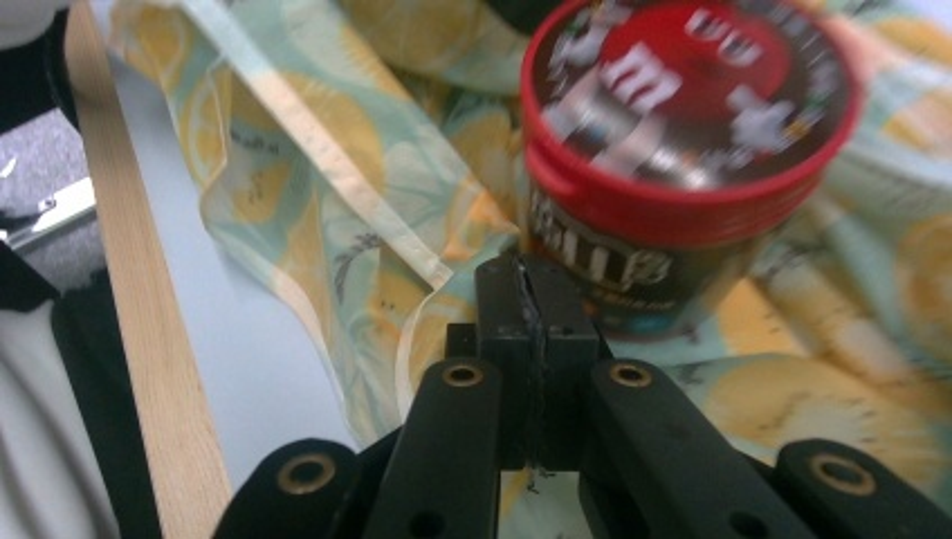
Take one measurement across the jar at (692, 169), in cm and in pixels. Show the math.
Real size ≈ 5.2 cm
Opposite edges: (526, 169), (822, 169)
Apparent size = 822 - 526 = 296 px
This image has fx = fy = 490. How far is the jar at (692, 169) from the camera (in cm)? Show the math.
Distance from the camera = focal length × real size / apparent size = 490 × 5.2 / 296 = 8.6 cm
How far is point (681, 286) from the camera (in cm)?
11.1
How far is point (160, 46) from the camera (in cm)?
17.1
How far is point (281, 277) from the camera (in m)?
0.17
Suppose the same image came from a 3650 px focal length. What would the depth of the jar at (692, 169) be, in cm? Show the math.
Distance from the camera = focal length × real size / apparent size = 3650 × 5.2 / 296 = 64.1 cm
